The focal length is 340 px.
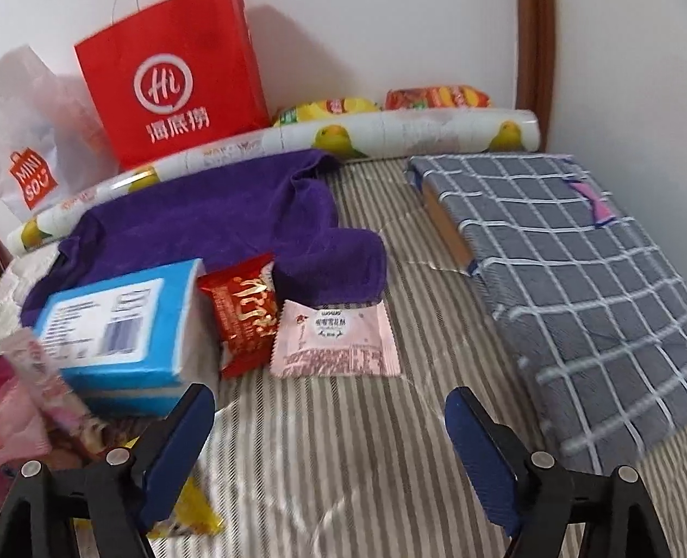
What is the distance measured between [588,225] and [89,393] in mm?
432

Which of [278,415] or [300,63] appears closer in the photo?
[278,415]

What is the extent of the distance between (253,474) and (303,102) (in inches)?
20.84

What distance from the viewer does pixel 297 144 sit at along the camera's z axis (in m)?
0.374

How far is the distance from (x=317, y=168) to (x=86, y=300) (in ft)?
0.872

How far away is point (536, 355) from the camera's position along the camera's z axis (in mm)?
162

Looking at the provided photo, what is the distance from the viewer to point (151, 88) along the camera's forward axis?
0.332 meters

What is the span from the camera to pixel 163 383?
157 mm

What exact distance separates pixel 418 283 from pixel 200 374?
171mm

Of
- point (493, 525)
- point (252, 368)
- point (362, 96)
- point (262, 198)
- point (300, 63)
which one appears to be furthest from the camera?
point (362, 96)

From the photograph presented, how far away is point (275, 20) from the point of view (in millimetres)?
399

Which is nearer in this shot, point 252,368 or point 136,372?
point 136,372

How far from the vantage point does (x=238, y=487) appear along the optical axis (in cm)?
15.5

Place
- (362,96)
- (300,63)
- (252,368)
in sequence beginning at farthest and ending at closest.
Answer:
(362,96)
(300,63)
(252,368)

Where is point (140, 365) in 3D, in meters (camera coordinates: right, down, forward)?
(-0.110, 0.046, 0.153)

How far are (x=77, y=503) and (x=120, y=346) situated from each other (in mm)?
137

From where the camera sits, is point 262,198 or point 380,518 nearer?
point 380,518

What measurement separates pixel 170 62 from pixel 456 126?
0.373 meters

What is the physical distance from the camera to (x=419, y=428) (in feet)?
0.571

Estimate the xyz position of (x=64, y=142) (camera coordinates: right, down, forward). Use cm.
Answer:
(-39.7, -20.8, 32.7)

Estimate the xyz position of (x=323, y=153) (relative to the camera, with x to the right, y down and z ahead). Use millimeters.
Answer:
(-21, -134, 340)

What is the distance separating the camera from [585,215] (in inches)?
10.51

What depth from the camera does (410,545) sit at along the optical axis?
0.416 ft
